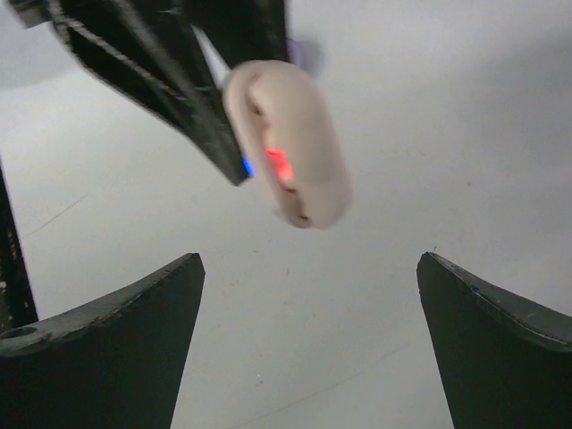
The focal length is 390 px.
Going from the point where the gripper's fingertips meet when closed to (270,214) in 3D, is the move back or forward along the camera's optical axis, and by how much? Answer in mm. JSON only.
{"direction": "forward", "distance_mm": 245}

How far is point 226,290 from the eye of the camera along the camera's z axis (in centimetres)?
38.5

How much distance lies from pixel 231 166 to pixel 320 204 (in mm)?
37

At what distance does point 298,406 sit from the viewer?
0.37m

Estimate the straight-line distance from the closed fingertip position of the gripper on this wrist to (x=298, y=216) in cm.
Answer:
1.8

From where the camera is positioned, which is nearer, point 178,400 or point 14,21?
point 178,400

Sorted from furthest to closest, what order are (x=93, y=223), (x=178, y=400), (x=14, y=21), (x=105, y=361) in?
(x=14, y=21) > (x=93, y=223) > (x=178, y=400) > (x=105, y=361)

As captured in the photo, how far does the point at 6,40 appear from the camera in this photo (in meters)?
0.42

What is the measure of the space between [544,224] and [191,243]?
37.0cm

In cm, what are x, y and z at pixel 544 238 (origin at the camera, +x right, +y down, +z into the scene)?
(27.4, 2.5, 38.7)

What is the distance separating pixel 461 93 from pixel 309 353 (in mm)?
321

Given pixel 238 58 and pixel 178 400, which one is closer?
pixel 238 58

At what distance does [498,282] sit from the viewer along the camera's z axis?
38.2 centimetres

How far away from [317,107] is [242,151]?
0.03m

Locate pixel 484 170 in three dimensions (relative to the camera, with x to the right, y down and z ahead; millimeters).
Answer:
(214, -47, 398)

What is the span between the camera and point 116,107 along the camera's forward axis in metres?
0.41

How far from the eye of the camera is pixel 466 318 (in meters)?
0.10

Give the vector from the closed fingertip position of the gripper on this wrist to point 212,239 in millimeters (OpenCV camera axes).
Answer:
(-83, 7, 243)

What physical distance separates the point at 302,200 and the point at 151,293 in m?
0.06

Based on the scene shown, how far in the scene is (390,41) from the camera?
0.42 m

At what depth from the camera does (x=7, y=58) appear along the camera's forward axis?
16.54 inches

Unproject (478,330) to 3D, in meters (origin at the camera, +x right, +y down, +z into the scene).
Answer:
(0.048, 0.029, 0.093)

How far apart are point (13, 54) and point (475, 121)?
497 mm

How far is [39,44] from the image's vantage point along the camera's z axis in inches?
16.61

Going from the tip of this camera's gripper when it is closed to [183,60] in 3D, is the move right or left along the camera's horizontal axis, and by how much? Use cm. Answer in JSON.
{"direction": "left", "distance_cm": 4.0}

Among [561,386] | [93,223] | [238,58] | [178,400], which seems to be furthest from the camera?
[93,223]
